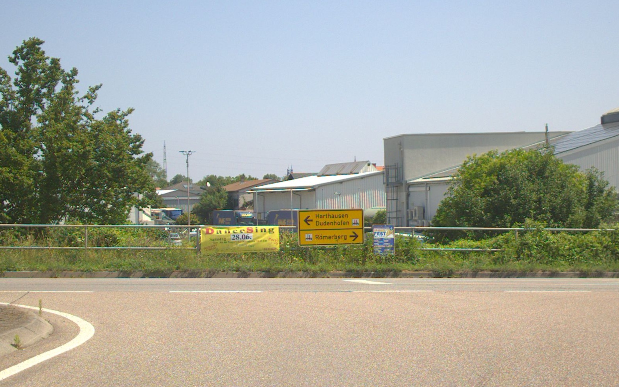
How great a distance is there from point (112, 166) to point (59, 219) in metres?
2.15

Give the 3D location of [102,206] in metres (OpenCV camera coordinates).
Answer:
(-6.11, 0.37, 40.11)

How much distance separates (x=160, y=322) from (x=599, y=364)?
245 inches

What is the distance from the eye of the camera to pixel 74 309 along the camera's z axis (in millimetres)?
18592

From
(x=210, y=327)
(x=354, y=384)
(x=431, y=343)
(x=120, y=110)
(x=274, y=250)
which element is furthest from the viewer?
(x=120, y=110)

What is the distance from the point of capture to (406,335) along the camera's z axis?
14775 millimetres

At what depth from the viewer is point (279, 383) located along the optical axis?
35.2 feet

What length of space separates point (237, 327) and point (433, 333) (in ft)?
7.99

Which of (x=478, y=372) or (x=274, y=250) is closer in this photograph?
(x=478, y=372)

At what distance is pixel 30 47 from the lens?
39.0 meters

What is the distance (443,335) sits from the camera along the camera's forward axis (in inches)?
581

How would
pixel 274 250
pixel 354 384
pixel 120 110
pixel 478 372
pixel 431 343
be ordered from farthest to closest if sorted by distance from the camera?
pixel 120 110, pixel 274 250, pixel 431 343, pixel 478 372, pixel 354 384

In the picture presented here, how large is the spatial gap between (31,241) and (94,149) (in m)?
3.12

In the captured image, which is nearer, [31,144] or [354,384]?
[354,384]

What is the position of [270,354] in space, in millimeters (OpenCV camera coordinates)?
(-369, 1522, 12848)

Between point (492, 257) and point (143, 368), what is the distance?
26.8 metres

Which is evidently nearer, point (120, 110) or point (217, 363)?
point (217, 363)

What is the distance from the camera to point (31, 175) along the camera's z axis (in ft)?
123

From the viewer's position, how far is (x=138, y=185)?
130 ft

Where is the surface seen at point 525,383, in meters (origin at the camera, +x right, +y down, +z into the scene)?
(1.71, 1.49, 10.68)

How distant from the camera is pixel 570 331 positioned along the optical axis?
15263mm

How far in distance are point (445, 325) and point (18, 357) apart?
5533 mm

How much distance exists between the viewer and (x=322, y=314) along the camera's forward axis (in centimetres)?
1787
